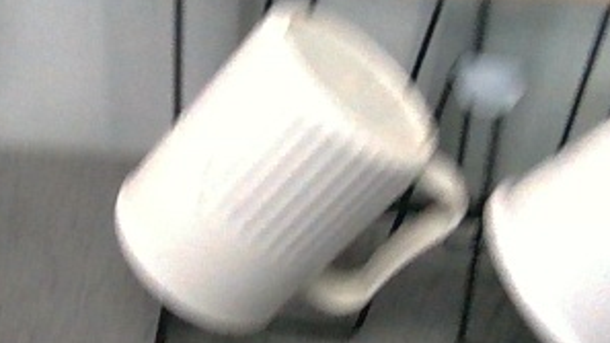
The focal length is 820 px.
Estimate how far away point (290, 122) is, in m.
0.26
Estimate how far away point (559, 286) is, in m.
0.28
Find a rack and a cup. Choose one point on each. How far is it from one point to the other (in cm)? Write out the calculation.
Rack: pixel (440, 337), depth: about 37.9 cm
Cup: pixel (313, 128), depth: about 25.3 cm
Offset in the image plane: about 11.1 cm
Depth offset = 37.9 - 25.3 = 12.6 cm
Straight-line distance = sqrt(offset in the image plane^2 + depth offset^2) = sqrt(11.1^2 + 12.6^2) = 16.8 cm
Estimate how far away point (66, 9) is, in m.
0.43
